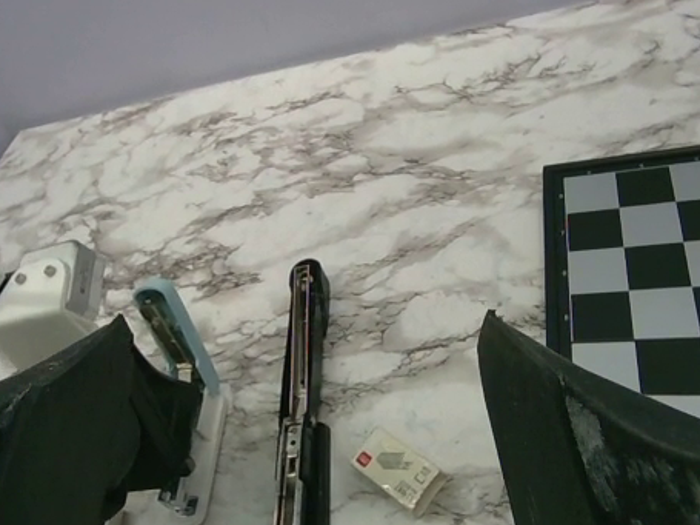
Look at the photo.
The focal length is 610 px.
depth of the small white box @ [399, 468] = 38.0 cm
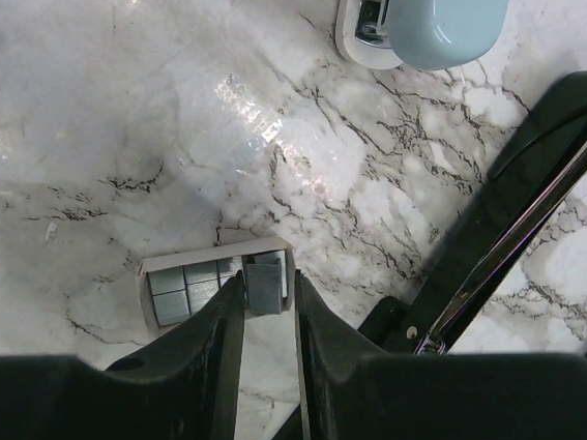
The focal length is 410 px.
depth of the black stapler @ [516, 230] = 17.9 cm
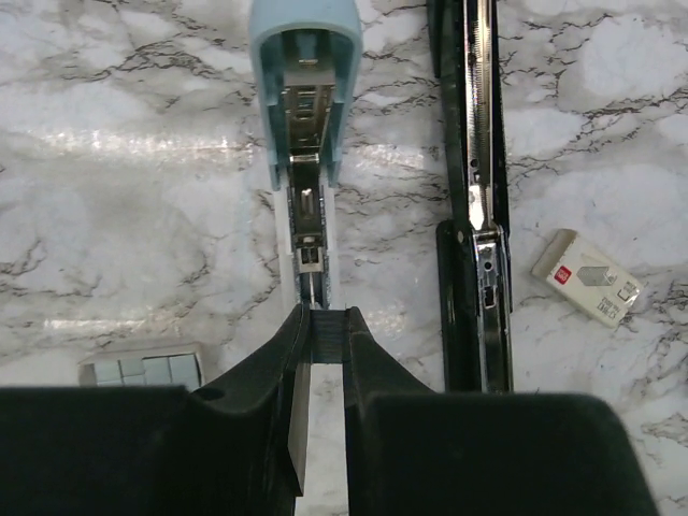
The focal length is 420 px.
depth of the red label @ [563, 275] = 22.5 cm
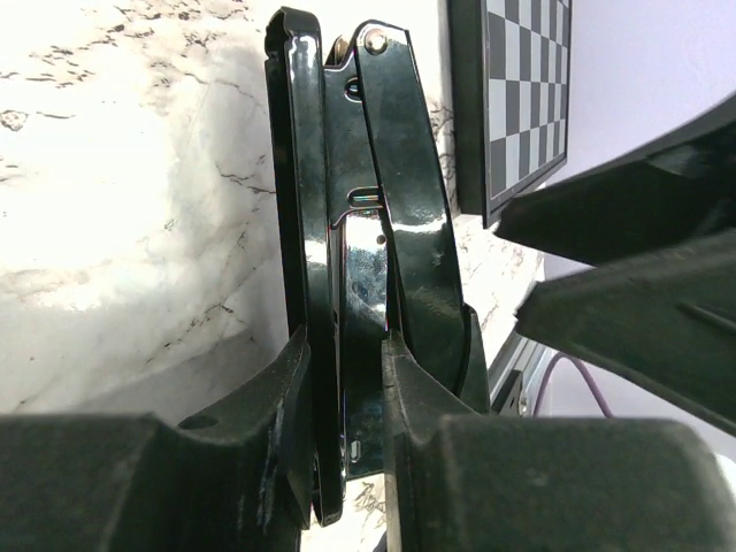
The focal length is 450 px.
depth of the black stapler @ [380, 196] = 12.1 cm
